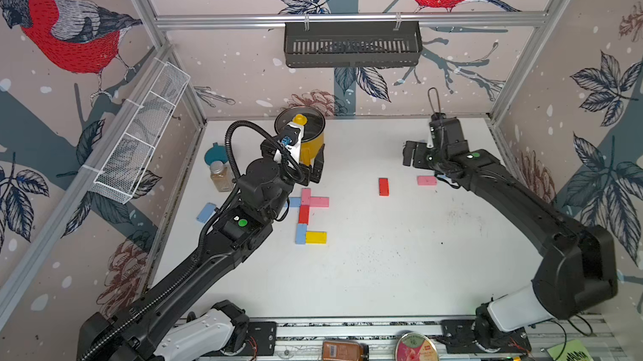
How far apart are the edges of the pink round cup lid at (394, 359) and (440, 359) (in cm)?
10.2
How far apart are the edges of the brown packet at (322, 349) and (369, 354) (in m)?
0.107
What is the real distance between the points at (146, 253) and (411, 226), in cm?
80.1
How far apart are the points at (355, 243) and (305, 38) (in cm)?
64.2
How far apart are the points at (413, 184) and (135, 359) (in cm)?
84.8
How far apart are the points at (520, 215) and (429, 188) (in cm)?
51.2
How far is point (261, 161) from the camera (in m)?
0.545
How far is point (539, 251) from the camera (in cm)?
47.7
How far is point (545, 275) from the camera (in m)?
0.459
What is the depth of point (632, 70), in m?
0.654
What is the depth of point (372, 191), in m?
1.017
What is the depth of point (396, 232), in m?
0.931
